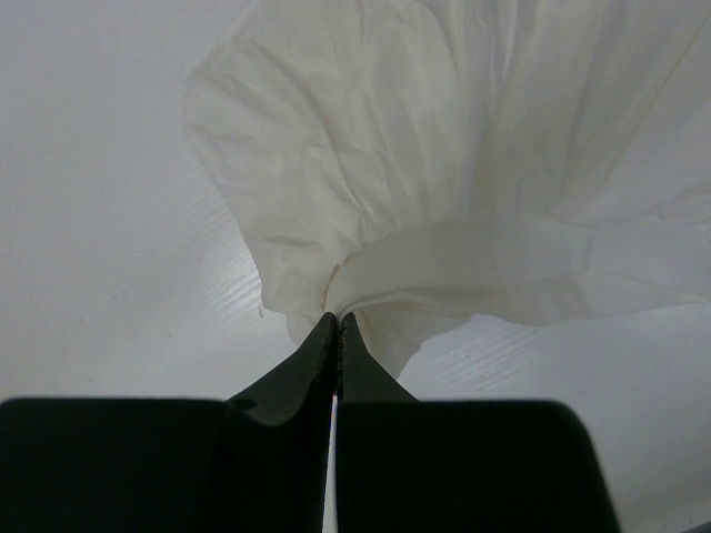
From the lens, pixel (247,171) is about 10.5 inches away.
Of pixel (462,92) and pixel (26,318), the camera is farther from pixel (26,318).
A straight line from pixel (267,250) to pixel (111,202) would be 4.5 inches long.
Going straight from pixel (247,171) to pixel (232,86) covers 2.0 inches.
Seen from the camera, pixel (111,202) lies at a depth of 11.3 inches.
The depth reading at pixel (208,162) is 10.6 inches.
